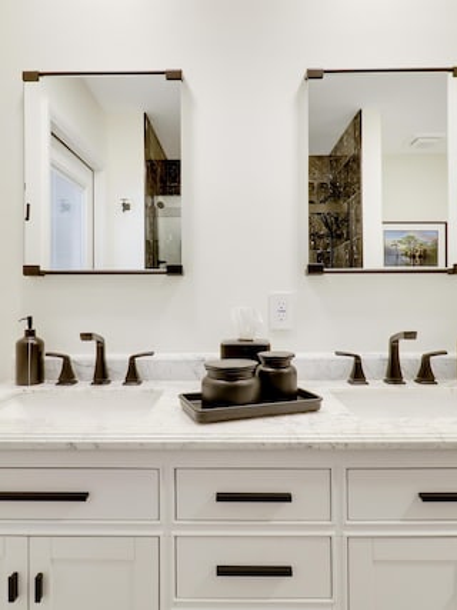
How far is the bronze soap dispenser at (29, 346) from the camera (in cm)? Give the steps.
Edge pixels: (29, 315), (29, 386)
Real span ≈ 23.1 cm
Apparent span = 386 - 315 = 71 px
Focal length ≈ 460 px
Depth = focal length × real span / apparent span = 460 × 23.1 / 71 = 149.7 cm
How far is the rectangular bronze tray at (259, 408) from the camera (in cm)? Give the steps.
Edge pixels: (181, 408), (321, 403)
Real span ≈ 34.4 cm
Apparent span = √((321 - 181)² + (408 - 403)²) = 140 px
Depth = focal length × real span / apparent span = 460 × 34.4 / 140 = 113.0 cm
